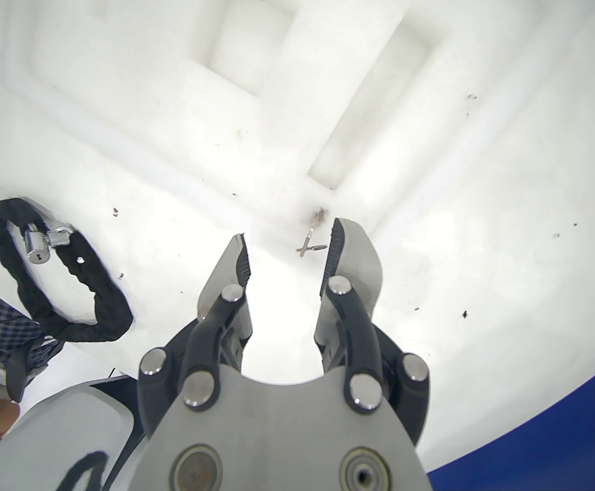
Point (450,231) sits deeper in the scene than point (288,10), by 5.7 cm.
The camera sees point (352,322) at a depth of 7.3 cm.
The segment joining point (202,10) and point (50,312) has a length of 42.9 cm.
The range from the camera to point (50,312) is 30.0 cm.
